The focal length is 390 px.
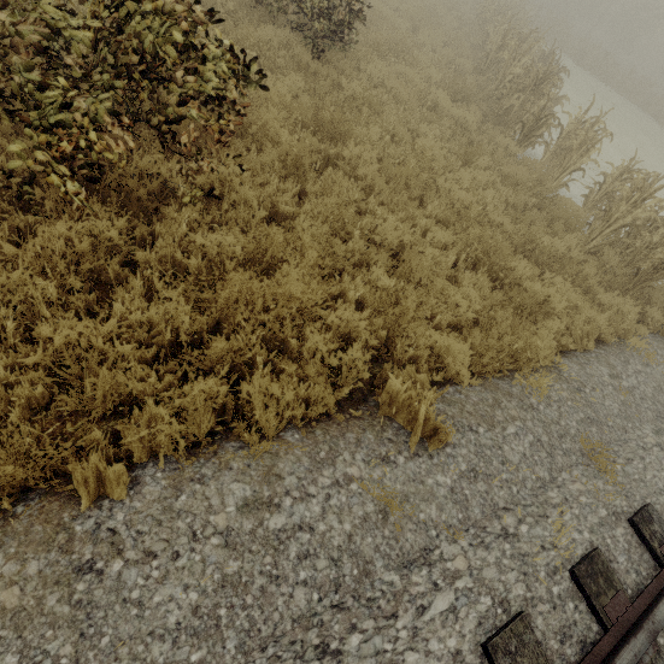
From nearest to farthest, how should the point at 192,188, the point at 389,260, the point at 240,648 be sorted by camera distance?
the point at 240,648 → the point at 192,188 → the point at 389,260

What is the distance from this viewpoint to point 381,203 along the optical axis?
6.00 metres

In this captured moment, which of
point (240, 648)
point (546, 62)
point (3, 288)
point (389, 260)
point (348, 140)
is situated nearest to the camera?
point (240, 648)

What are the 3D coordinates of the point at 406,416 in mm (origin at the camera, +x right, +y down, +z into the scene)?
(652, 728, 3314)

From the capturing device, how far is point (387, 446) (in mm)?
3169

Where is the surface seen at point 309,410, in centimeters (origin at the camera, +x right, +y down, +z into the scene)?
(-19, 68, 335)

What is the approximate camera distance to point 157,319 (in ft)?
10.8

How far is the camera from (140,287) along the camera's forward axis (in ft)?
12.4

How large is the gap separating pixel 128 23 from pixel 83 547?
12.0 feet

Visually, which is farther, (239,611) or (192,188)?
(192,188)

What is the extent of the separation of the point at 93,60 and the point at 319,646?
4.35 m

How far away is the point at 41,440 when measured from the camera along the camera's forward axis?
275 centimetres

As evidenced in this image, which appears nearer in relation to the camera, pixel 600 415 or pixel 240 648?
pixel 240 648

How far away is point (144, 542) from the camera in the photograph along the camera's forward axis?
2231 mm

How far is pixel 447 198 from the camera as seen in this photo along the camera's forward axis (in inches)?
263

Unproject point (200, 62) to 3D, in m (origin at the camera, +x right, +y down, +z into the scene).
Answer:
(-1.08, -2.23, 3.21)

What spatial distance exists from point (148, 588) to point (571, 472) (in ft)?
12.1

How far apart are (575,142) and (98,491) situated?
11.0m

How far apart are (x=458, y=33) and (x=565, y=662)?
18.7m

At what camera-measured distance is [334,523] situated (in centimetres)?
264

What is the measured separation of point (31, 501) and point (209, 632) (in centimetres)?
129

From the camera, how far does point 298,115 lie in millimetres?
5835

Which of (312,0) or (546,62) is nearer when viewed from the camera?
(312,0)
